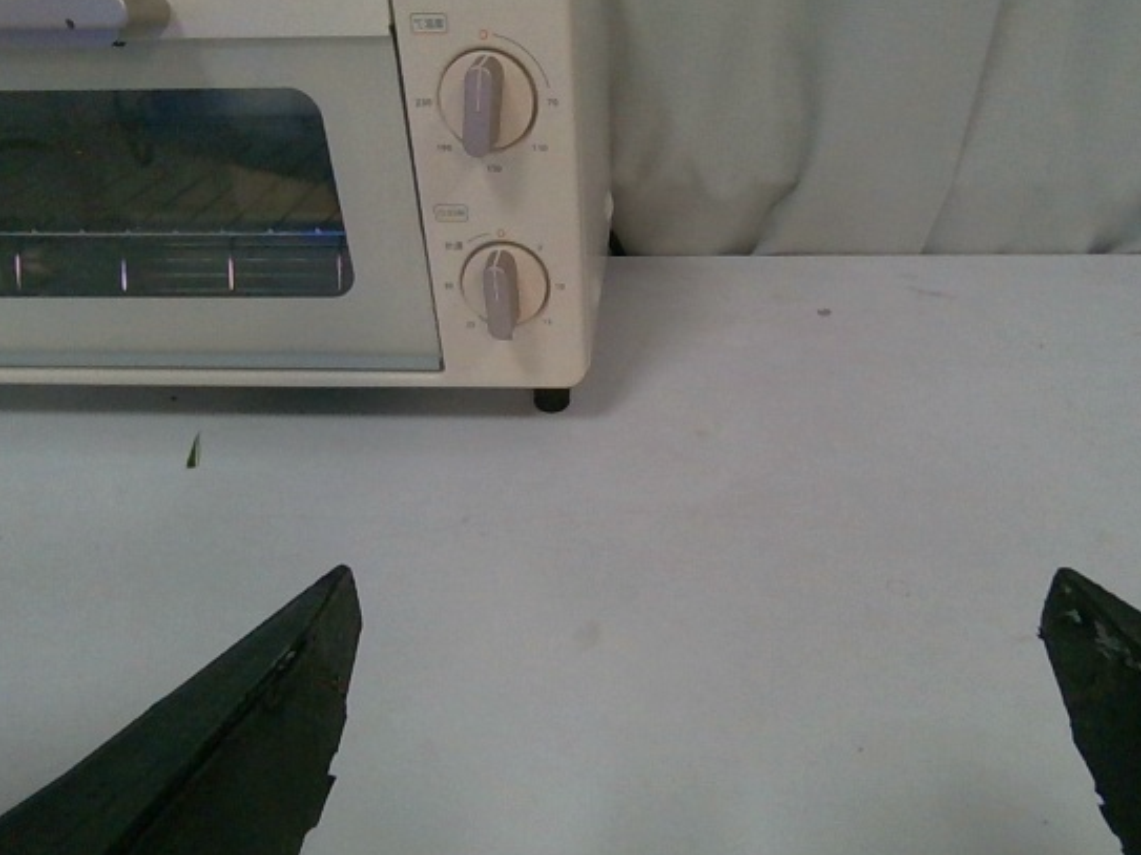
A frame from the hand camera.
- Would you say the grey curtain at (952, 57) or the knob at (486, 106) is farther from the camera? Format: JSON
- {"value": "grey curtain"}
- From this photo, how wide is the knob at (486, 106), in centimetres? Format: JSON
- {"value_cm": 3.6}
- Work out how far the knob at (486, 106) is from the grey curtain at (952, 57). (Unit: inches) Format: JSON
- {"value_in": 12.9}
